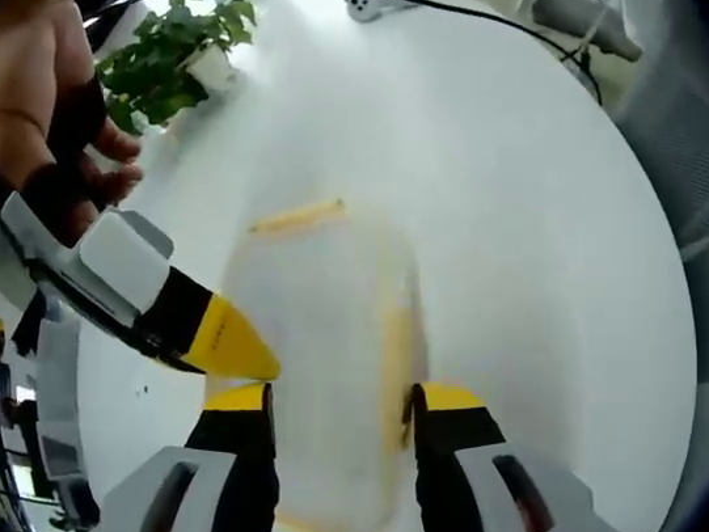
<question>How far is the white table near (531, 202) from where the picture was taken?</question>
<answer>~168 mm</answer>
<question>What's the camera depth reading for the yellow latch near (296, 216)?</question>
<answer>~250 mm</answer>
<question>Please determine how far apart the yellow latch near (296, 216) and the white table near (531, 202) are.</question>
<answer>~199 mm</answer>
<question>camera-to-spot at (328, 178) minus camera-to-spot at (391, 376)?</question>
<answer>~78 mm</answer>
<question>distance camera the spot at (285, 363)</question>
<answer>~206 mm</answer>
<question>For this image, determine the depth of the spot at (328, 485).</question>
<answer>~158 mm</answer>
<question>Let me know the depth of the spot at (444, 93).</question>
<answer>~228 mm</answer>
